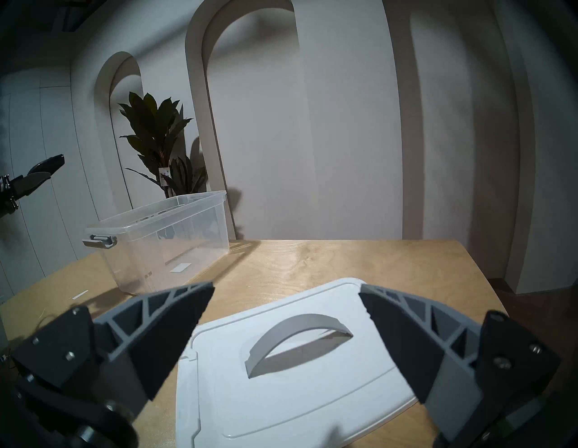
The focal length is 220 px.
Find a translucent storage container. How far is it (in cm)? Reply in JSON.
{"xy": [155, 246], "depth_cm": 37.5}
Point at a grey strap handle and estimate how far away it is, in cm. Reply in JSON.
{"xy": [294, 325], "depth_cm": 22.7}
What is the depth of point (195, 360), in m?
0.25
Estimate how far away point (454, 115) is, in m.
1.14
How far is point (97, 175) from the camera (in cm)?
205.4
